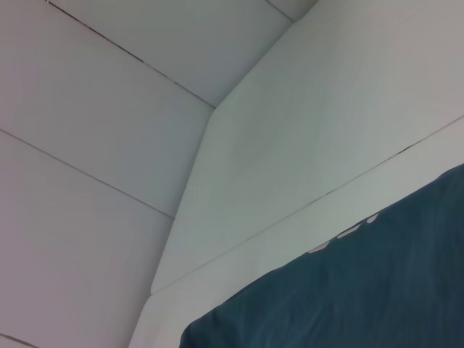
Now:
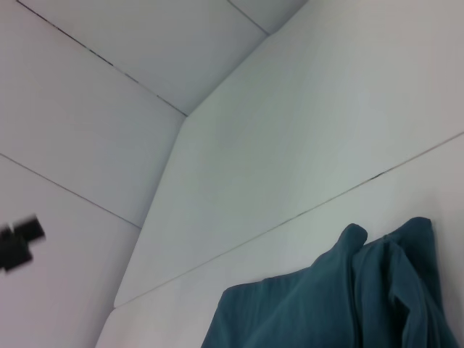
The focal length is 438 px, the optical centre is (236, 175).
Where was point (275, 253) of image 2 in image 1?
[305, 231]
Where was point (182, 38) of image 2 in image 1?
[208, 31]
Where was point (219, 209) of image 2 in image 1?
[249, 195]
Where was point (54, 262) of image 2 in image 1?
[93, 252]
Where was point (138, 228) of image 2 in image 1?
[172, 218]
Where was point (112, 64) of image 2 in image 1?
[141, 60]
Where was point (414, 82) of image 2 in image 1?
[441, 55]
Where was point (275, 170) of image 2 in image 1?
[303, 152]
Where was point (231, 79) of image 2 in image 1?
[258, 69]
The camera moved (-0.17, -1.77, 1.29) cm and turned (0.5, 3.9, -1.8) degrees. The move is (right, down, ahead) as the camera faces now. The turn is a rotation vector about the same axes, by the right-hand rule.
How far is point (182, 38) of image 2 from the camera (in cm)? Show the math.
In image 1: (208, 31)
Lens distortion: small
With the camera's turn undone = (208, 31) rotated by (-0.5, -3.9, 1.8) degrees = (183, 33)
Disparity in y = 33 - 38 = -5 px, too small to triangulate
Depth ~ 108.6 cm
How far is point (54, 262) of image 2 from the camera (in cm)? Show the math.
In image 1: (93, 252)
Lens distortion: small
With the camera's turn undone = (93, 252) rotated by (-0.5, -3.9, 1.8) degrees = (56, 253)
Disparity in y = 253 - 262 = -9 px, too small to triangulate
Depth ~ 92.3 cm
